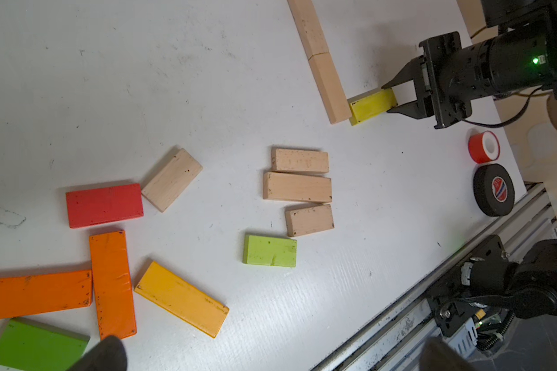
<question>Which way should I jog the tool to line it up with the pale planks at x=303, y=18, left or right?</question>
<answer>right</answer>
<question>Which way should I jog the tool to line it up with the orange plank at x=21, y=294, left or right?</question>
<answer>left</answer>
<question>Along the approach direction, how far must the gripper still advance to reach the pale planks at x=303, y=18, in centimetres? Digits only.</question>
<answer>39</answer>
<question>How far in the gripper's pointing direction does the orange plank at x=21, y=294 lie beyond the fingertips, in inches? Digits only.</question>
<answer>4</answer>
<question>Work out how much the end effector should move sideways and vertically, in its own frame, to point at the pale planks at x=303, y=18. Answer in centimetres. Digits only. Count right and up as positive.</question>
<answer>[4, 9]</answer>
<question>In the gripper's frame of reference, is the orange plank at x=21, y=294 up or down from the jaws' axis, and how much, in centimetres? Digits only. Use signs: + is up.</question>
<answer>-9</answer>
